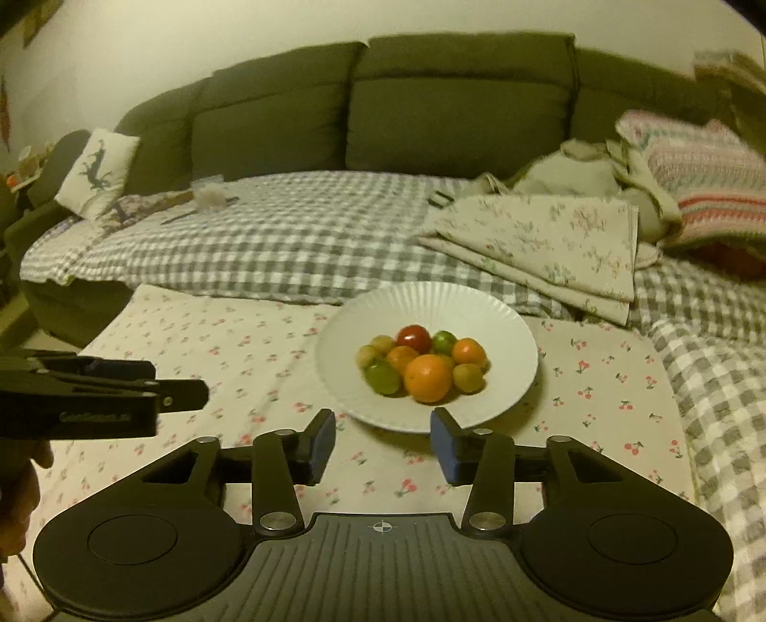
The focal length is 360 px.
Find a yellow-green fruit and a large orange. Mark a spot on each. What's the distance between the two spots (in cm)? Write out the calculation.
Yellow-green fruit: pixel (467, 376), depth ≈ 29.8 cm
Large orange: pixel (426, 376), depth ≈ 29.0 cm
Difference across the image ≈ 3.6 cm
Depth difference = 29.8 - 29.0 = 0.8 cm
Distance = √(difference across the image² + depth difference²) = √(3.6² + 0.8²) = 3.7 cm
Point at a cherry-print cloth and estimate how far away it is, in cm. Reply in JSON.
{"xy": [599, 389], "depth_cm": 29.4}
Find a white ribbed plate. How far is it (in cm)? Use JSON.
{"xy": [467, 312], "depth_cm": 38.2}
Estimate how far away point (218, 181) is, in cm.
64.9
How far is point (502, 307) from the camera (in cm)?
36.6
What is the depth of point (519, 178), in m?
0.677
